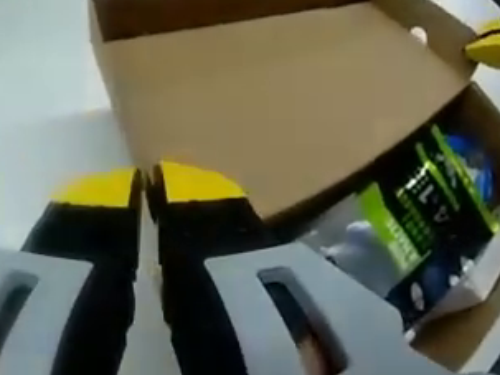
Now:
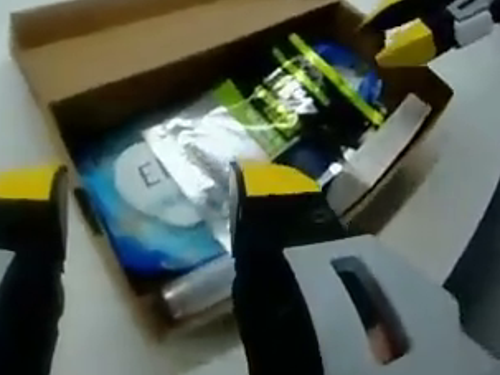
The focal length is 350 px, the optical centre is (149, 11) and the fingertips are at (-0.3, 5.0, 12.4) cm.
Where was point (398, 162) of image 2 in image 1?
out of view
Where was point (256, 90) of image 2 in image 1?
[398, 192]
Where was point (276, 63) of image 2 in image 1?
[417, 160]
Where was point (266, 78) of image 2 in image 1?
[409, 181]
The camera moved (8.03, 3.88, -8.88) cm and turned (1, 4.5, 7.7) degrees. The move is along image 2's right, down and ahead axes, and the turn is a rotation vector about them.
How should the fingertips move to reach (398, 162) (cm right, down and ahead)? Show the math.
In image 1: out of view, so can't triangulate
Depth ≈ 18.7 cm
Right of the camera ≈ 18.0 cm
Down from the camera ≈ 10.9 cm
From the fingertips = (right, down, depth) − fingertips = (18.0, 10.9, 18.7) − (-0.3, 5.0, 12.4) = (18.3, 5.9, 6.3) cm
Would closing now pinch that exact spot? no
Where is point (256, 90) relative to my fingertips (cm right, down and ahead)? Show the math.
In image 1: (398, 192)
Lens distortion: too large to triangulate
Depth ≈ 26.2 cm
Right of the camera ≈ 8.4 cm
Down from the camera ≈ 6.2 cm
From the fingertips = (right, down, depth) − fingertips = (8.4, 6.2, 26.2) − (-0.3, 5.0, 12.4) = (8.7, 1.2, 13.8) cm
Would closing now pinch that exact spot? no
